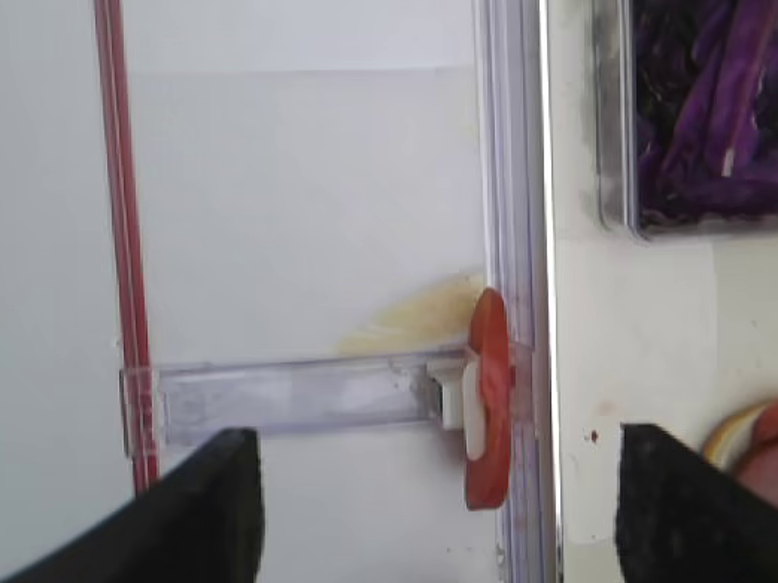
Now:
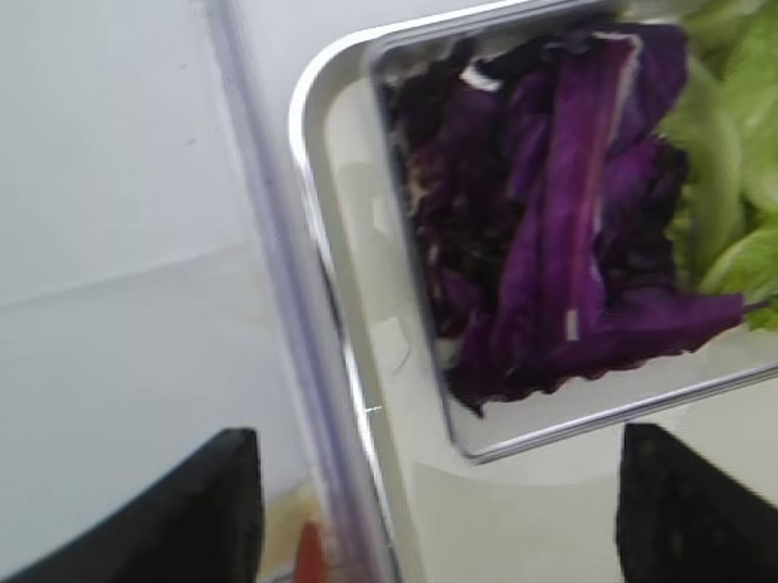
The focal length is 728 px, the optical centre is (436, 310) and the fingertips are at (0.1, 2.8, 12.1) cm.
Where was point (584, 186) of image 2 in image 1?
[756, 52]
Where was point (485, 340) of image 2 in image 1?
[656, 165]
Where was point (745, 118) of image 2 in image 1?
out of view
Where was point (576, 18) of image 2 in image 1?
out of view
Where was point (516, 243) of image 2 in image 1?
[693, 92]
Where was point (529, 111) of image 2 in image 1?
out of view
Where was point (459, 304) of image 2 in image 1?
[641, 135]
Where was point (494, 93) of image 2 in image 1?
out of view
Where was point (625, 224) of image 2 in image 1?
[775, 97]
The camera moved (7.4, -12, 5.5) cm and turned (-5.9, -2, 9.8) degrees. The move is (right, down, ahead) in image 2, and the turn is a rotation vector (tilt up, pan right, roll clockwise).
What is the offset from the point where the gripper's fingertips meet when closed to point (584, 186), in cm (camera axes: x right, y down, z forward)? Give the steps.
Match in image 1: (756, 52)
Lens distortion: small
Corrected for the turn = (756, 52) rotated by (5.9, 2, -9.8) degrees = (744, -98)
Disparity in y = -98 - 186 = -284 px
Pixels from centre = -98 - 310 = -408 px
Depth = (focal length · move down - pixels from centre · move ahead) / disparity = (728 · (-12) - (-408) · 5.5) / (-284) = (-8736 - (-2244)) / (-284) = -6492 / (-284) = 22.9 cm
Right of the camera = (x - centre x) · depth / focal length = (584 - 436) · 22.9 / 728 = 4.7 cm
Down from the camera = (y - centre y) · depth / focal length = (186 - 310) · 22.9 / 728 = -3.9 cm
From the fingertips = (right, down, depth) - fingertips = (4.7, -3.9, 22.9) - (0.1, 2.8, 12.1) = (4.6, -6.7, 10.8) cm
Would the fingertips close on that exact spot? no
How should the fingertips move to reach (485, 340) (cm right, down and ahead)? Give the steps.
Match in image 1: (656, 165)
Lens distortion: small
Corrected for the turn = (656, 165) rotated by (5.9, 2, -9.8) degrees = (655, 44)
Disparity in y = 44 - 340 = -296 px
Pixels from centre = 44 - 310 = -266 px
Depth = (focal length · move down - pixels from centre · move ahead) / disparity = (728 · (-12) - (-266) · 5.5) / (-296) = (-8736 - (-1463)) / (-296) = -7273 / (-296) = 24.6 cm
Right of the camera = (x - centre x) · depth / focal length = (485 - 436) · 24.6 / 728 = 1.7 cm
Down from the camera = (y - centre y) · depth / focal length = (340 - 310) · 24.6 / 728 = 1.0 cm
From the fingertips = (right, down, depth) - fingertips = (1.7, 1.0, 24.6) - (0.1, 2.8, 12.1) = (1.6, -1.8, 12.5) cm
Would the fingertips close on that exact spot? no
